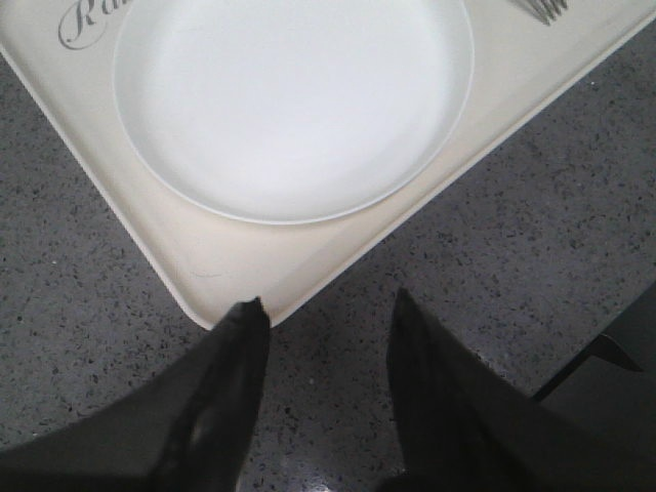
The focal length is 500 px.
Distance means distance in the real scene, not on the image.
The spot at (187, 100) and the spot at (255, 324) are 7.6 inches apart.
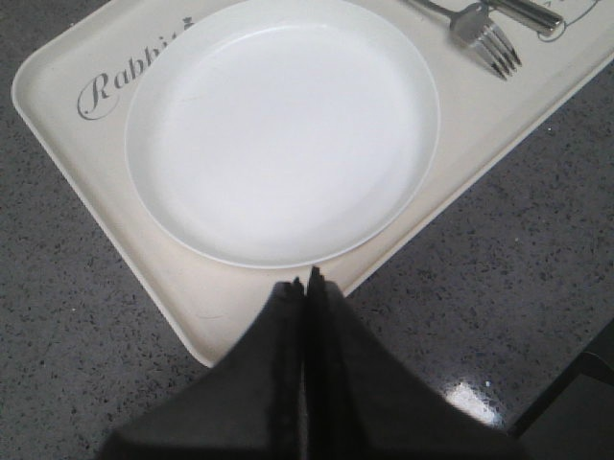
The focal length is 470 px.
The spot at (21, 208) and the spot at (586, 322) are 12.9 inches apart.
